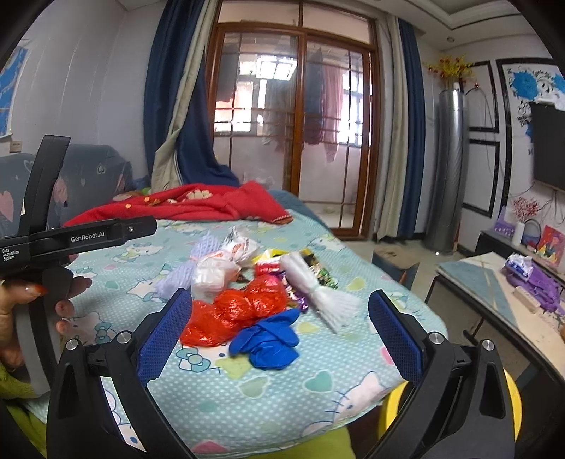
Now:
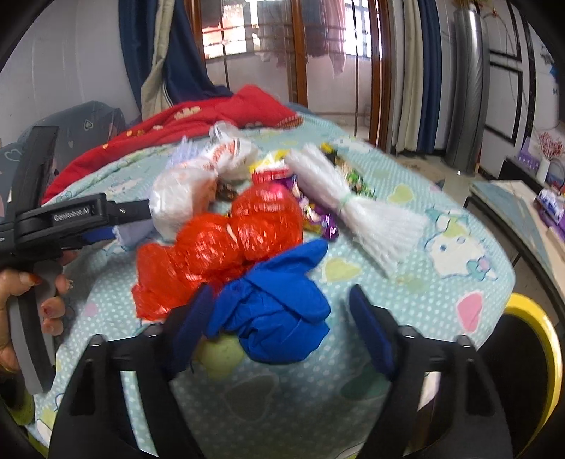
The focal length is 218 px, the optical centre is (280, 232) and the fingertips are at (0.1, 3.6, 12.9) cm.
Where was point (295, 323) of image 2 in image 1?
[281, 346]
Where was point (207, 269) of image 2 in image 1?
[235, 318]
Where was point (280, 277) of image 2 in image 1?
[274, 325]
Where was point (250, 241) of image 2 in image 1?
[259, 307]
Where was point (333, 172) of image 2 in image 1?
[308, 270]
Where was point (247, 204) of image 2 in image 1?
[257, 287]
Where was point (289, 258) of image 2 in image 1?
[279, 317]
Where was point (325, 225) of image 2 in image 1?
[300, 303]
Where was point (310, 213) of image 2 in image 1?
[292, 295]
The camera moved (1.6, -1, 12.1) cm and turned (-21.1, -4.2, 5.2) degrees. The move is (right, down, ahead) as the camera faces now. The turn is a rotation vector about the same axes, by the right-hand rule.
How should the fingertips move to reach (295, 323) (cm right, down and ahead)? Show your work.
Same point in image 1: (281, 346)
Lens distortion: too large to triangulate
Estimated depth ≈ 10.1 cm
Right of the camera ≈ 0.7 cm
Down from the camera ≈ 4.6 cm
From the fingertips = (right, down, depth) - fingertips = (0.7, 4.6, 10.1) - (0.1, 3.6, 12.9) = (0.6, 1.0, -2.8) cm
Between the fingers? maybe
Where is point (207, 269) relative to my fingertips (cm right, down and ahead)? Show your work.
Same point in image 1: (235, 318)
Lens distortion: small
Corrected for the turn = (235, 318) rotated by (21.1, 4.2, -5.2) degrees = (258, 236)
Parallax in x = 258 - 207 = 51 px
Pixels from centre = 258 - 280 = -22 px
Depth = (focal length * move right - pixels from centre * move ahead) / parallax = (218 * 1.6 - (-22) * 12.1) / 51 = (348.8 - (-266.2)) / 51 = 615 / 51 = 12.1 cm
Right of the camera ≈ -4.3 cm
Down from the camera ≈ 2.2 cm
From the fingertips = (right, down, depth) - fingertips = (-4.3, 2.2, 12.1) - (0.1, 3.6, 12.9) = (-4.4, -1.4, -0.8) cm
Between the fingers? maybe
